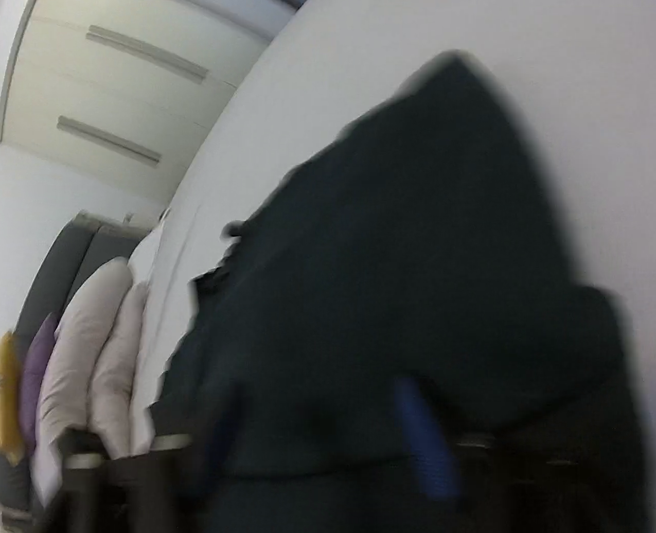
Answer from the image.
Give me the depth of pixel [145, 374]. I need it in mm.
611 mm

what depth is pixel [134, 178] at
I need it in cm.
215.4 cm

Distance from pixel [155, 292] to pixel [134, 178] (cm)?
185.1 cm

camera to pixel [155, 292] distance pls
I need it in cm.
85.5 cm

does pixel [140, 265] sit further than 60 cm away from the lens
Yes

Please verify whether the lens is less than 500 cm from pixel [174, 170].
Yes

